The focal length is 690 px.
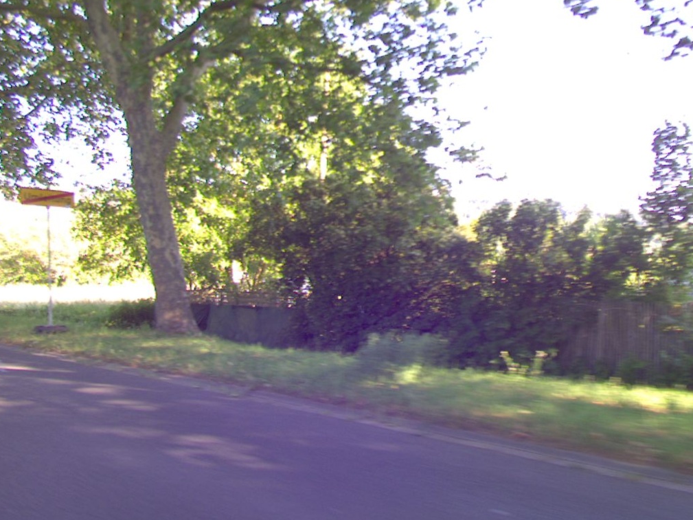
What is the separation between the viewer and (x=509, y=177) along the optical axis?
39.7ft

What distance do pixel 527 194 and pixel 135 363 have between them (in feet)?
31.7

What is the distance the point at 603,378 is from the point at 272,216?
9.15 m

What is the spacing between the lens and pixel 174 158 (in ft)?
58.9

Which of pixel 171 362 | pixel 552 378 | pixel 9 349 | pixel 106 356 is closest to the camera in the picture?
pixel 171 362

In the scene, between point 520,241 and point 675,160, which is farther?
point 520,241

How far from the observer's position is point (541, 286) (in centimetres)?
1446

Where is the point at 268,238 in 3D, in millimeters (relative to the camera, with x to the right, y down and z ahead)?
(-2131, -603, 19665)

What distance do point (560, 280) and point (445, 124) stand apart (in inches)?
185

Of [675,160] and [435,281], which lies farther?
[435,281]

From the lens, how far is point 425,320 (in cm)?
1653

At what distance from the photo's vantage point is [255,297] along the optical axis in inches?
943

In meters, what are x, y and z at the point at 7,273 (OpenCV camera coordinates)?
(-37.42, 1.40, 82.13)

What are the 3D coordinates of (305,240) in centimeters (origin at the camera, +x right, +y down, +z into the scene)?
(-104, -52, 1833)

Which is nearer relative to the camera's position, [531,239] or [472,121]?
[472,121]

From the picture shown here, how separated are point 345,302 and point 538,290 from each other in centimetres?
528

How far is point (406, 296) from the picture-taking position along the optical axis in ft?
55.2

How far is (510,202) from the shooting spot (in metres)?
15.9

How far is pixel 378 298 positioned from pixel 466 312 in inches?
100

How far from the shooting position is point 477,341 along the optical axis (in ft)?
50.2

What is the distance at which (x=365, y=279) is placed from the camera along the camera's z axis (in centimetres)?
1674

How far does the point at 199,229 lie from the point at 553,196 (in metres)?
12.4

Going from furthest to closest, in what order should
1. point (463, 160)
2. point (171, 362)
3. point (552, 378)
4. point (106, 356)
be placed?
point (552, 378) → point (463, 160) → point (106, 356) → point (171, 362)
